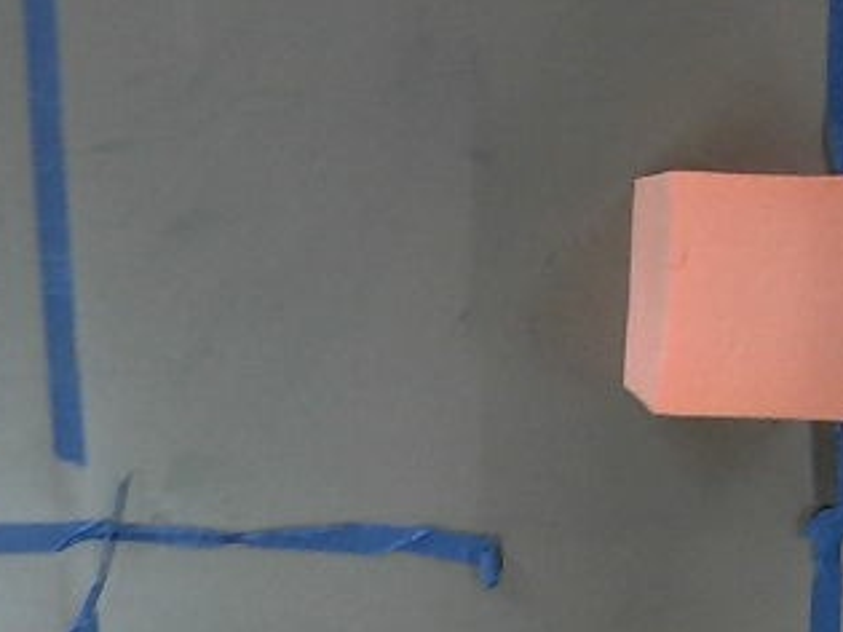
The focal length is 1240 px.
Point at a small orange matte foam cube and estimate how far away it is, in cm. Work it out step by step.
Location: (758, 271)
Endpoints: (753, 415), (765, 174)
Span in the image = sqrt((765 - 753)^2 + (415 - 174)^2) = 241 px
Real span: about 6.2 cm
Depth = focal length * real span / span in the image = 1240 * 6.2 / 241 = 31.9 cm
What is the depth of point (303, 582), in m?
0.396
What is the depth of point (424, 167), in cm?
37.2
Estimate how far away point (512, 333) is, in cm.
38.1
